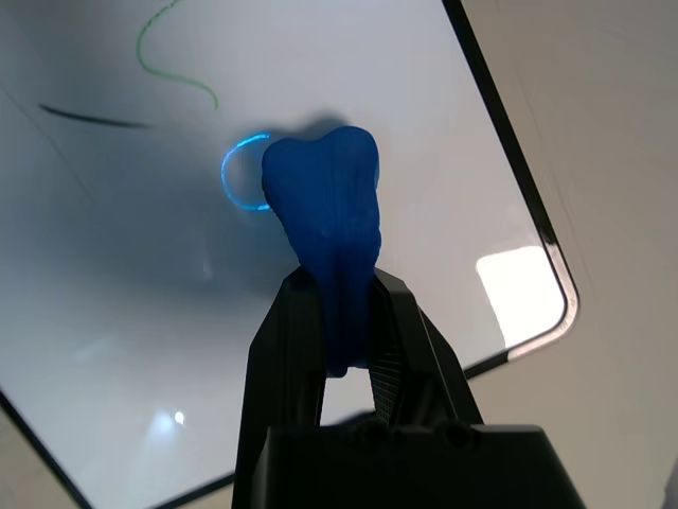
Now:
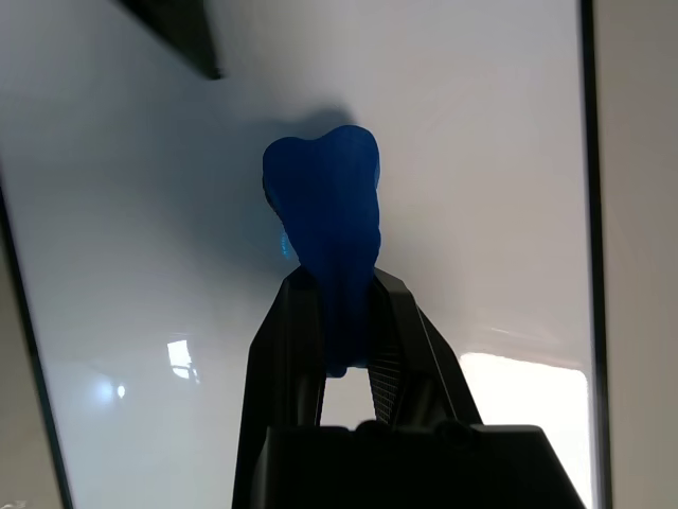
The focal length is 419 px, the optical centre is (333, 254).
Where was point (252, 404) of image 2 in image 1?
on the gripper
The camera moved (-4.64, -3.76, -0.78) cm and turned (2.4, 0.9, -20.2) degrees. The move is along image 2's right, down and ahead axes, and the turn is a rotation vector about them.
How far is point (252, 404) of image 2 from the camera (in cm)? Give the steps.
Same point in image 1: it moves with the camera, so can't triangulate
Depth by eye ≈ 7.7 cm
